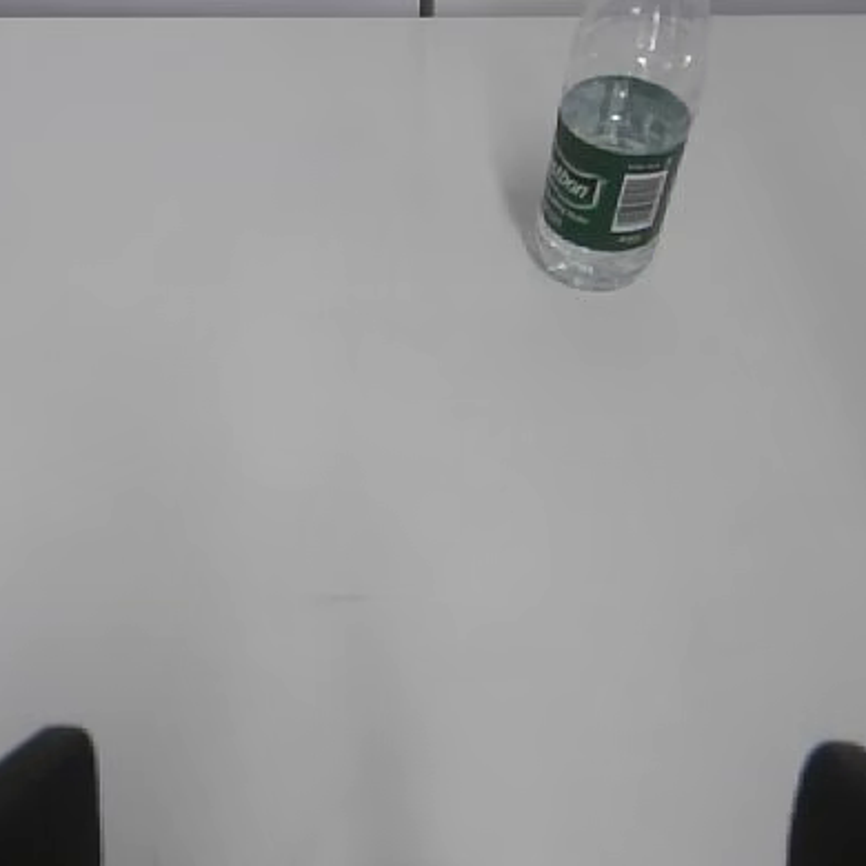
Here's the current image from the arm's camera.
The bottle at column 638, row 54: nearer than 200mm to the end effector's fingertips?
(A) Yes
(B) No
B

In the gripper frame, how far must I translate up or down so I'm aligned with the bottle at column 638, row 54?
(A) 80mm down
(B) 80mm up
B

